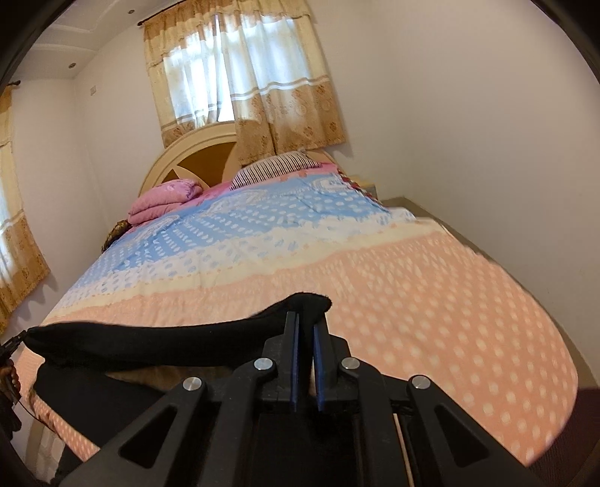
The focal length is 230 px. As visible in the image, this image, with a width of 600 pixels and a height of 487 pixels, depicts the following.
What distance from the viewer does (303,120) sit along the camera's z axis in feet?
5.184

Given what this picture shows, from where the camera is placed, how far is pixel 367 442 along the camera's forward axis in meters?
0.042

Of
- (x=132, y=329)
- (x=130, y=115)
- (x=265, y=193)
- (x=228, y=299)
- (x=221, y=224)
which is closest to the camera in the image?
(x=132, y=329)

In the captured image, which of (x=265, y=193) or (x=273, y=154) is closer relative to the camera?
(x=265, y=193)

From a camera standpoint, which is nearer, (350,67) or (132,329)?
(132,329)

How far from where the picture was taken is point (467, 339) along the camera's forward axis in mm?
169

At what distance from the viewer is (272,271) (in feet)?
1.477

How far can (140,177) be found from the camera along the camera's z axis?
170.6cm

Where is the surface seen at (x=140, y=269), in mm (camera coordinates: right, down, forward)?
(-562, 38, 666)

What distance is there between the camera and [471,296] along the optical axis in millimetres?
214

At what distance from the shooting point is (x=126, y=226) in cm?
170.4

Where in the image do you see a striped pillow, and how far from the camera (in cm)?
(276, 167), 150.5 cm

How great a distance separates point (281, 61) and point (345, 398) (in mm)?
2045

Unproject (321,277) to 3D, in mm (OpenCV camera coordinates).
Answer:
(32, 30, 371)

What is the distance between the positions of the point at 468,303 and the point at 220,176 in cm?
192.6

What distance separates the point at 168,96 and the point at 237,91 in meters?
0.637

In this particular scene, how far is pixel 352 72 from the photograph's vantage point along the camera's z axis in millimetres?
1430

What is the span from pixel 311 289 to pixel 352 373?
279 mm

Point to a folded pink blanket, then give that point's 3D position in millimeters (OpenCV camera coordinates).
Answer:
[161,200], at (-1019, -423, 1413)
